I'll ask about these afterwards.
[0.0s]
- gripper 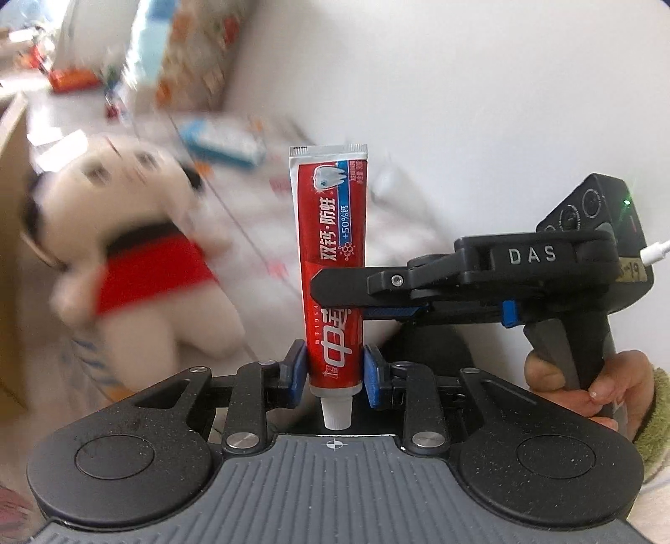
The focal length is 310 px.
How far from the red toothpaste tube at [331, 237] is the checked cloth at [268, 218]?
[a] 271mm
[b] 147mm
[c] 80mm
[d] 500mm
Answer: a
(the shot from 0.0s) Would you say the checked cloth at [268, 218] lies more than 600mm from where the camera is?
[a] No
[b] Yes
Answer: a
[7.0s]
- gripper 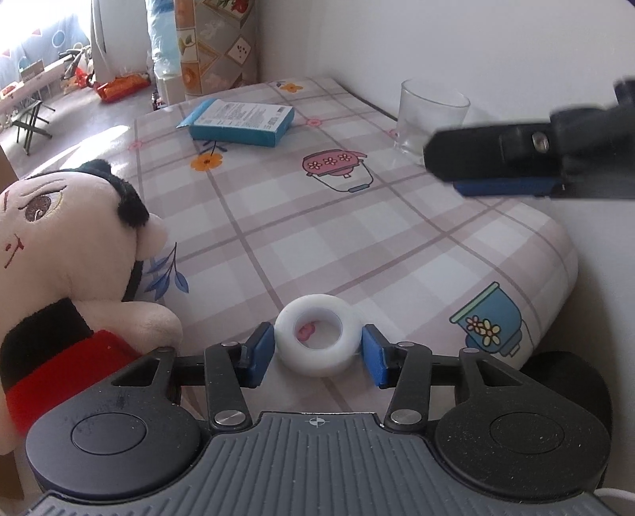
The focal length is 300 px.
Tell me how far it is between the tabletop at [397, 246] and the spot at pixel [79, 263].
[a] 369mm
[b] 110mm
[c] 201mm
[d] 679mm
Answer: c
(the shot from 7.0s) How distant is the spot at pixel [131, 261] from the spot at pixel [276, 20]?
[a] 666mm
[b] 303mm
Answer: a
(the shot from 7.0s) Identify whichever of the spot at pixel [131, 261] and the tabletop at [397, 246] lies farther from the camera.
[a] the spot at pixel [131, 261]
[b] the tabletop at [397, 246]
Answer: b
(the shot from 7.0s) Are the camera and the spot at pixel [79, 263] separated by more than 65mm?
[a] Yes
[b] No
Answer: a
